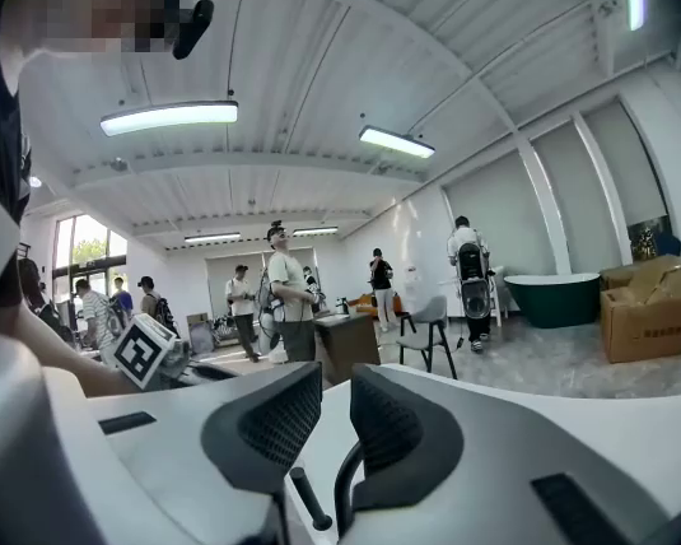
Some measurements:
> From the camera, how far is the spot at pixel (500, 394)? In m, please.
0.522 m from the camera.
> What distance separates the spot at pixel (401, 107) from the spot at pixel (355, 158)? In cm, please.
The distance is about 109.7 cm.
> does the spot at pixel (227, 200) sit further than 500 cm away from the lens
no
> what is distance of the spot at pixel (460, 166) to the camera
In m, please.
The depth is 3.035 m.
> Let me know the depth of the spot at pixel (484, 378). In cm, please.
The spot at pixel (484, 378) sits about 141.1 cm away.
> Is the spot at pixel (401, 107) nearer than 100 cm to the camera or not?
no
